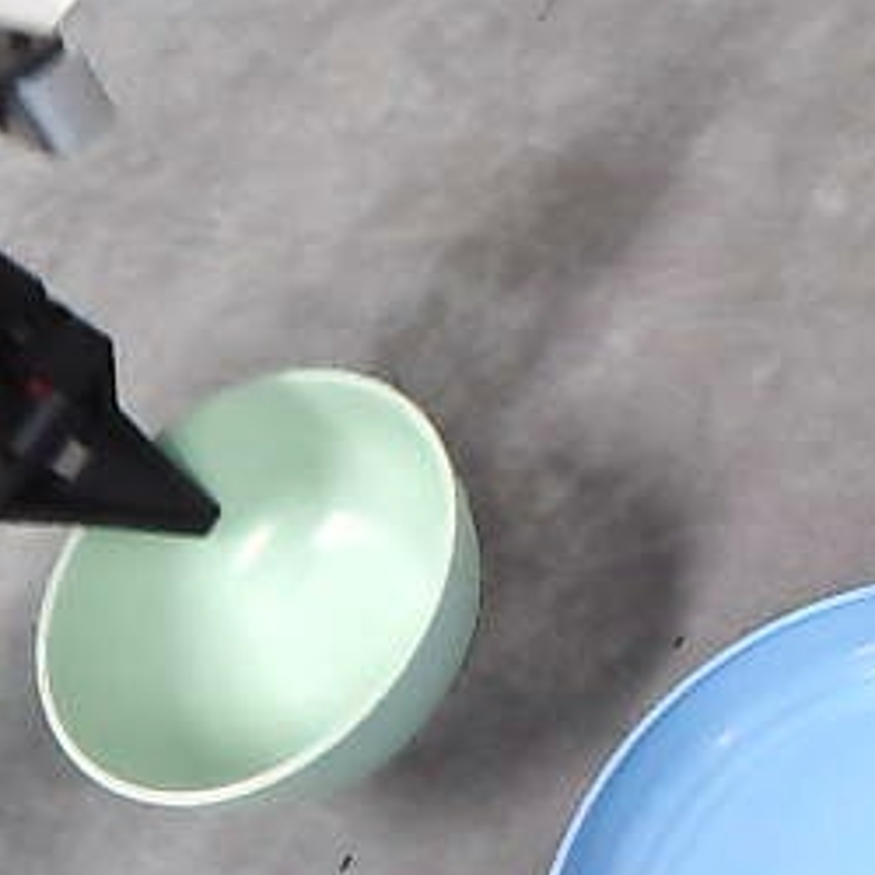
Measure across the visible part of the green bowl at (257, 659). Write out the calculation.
True span ~ 13.3 cm
Edge pixels: (107, 787), (430, 428)
Span in pixels = sqrt((430 - 107)**2 + (787 - 428)**2) = 483 px
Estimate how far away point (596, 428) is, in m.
0.516
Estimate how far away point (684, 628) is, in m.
0.460
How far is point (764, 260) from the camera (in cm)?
52.1
